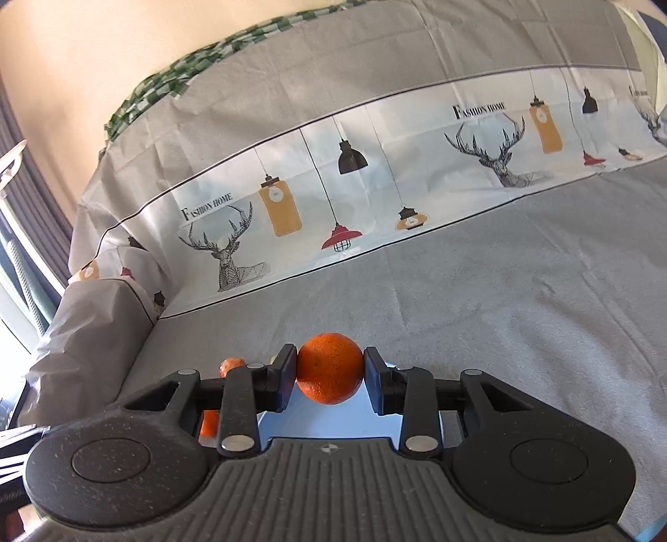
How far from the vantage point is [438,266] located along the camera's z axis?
44.5 cm

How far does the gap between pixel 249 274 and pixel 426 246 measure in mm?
355

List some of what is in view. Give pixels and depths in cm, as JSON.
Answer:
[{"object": "blue plate", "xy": [334, 421], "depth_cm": 31.8}, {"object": "orange", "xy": [330, 368], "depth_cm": 12.9}]

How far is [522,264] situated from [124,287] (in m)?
0.699

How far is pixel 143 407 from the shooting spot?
0.067m

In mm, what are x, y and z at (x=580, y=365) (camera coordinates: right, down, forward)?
(263, 90, 241)

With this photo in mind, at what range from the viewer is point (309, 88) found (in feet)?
1.731

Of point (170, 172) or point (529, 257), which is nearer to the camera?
point (529, 257)

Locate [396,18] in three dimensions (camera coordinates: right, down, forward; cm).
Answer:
(13.3, -52.8, 45.5)

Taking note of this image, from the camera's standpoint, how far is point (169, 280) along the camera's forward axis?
27.12 inches

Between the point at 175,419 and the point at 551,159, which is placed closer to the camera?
the point at 175,419

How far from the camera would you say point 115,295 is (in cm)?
50.4

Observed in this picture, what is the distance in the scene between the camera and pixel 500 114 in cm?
51.0

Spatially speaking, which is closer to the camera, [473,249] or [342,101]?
[473,249]

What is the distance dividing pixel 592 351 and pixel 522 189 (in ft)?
1.195

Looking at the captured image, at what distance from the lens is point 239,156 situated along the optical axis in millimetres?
589

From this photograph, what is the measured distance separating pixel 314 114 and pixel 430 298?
0.412 metres

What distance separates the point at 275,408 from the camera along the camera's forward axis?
0.317ft
